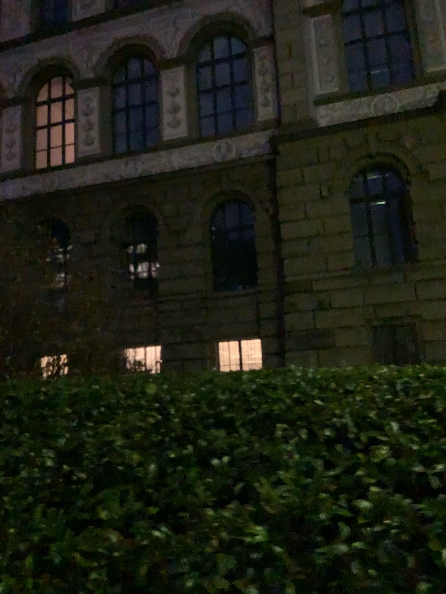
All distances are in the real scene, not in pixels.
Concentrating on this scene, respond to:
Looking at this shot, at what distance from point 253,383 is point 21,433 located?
1.00m

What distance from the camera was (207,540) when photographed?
1.35m

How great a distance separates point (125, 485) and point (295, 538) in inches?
23.4

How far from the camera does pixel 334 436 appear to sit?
1.77 metres

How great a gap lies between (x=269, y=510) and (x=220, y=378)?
1.08 metres

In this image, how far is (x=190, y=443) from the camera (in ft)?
5.83

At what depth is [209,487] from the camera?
1.56 metres

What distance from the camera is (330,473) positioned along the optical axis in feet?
4.90

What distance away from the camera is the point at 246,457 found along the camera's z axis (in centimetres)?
167

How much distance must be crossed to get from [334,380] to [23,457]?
4.18 feet

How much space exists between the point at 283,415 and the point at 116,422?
64 cm

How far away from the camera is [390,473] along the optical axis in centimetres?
147

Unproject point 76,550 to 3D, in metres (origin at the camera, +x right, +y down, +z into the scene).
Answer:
(-0.41, 0.73, 1.40)

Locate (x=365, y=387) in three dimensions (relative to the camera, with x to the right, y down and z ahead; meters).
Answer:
(0.58, 0.39, 2.02)

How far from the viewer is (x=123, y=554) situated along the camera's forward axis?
4.53 ft

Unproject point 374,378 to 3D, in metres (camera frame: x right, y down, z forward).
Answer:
(0.65, 0.37, 2.13)

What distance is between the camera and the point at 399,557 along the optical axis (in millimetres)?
1216
